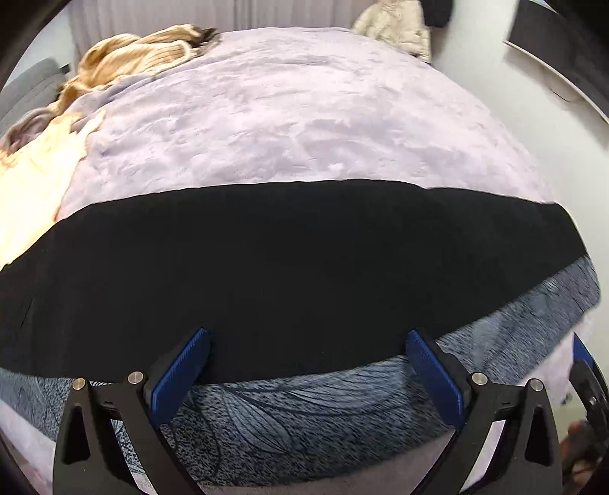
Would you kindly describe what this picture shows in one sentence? An open gripper with blue pads is positioned over black cloth with a blue-grey patterned edge, lying on a pale lilac cover, with other fabrics in the background.
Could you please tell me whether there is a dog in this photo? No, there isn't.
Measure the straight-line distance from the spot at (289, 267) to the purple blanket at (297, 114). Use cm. 21.0 centimetres
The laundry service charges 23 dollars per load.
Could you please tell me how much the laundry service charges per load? The laundry service charges 23 dollars per load.
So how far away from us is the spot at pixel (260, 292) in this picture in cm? 12.3 centimetres
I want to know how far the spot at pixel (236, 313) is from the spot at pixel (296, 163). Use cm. 13.9 centimetres
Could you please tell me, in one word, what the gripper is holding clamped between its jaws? Nothing
